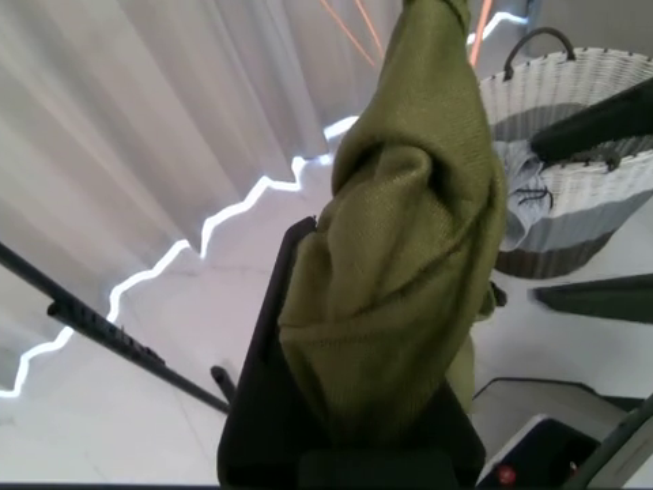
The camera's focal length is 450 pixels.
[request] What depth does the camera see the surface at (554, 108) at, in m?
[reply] Roughly 1.135 m.
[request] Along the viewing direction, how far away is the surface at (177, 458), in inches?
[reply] Roughly 46.2 in.
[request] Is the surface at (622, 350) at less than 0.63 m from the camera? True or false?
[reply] False.
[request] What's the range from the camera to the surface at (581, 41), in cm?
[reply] Roughly 158.7 cm.
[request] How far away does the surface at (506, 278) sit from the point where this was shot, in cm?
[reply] Roughly 125.5 cm.
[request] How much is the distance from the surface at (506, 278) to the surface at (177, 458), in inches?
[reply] Roughly 40.6 in.
